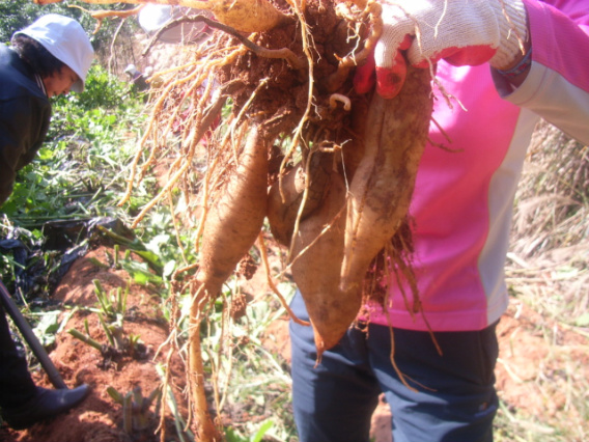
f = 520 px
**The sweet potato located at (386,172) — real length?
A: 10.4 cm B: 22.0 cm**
B

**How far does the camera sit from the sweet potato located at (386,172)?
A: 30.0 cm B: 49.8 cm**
B

